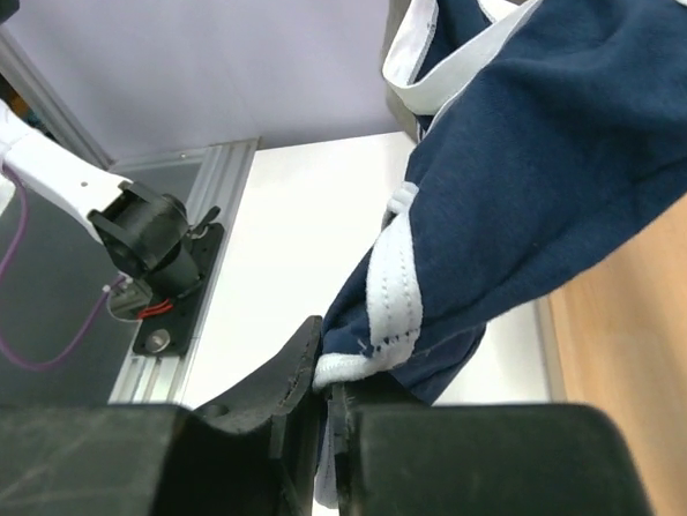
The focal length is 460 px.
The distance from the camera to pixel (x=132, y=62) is 65.7 cm.
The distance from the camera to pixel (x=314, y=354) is 10.7 cm.
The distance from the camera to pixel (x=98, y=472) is 3.3 cm.
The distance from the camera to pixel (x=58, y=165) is 47.5 cm.
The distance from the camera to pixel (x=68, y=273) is 64.3 cm.
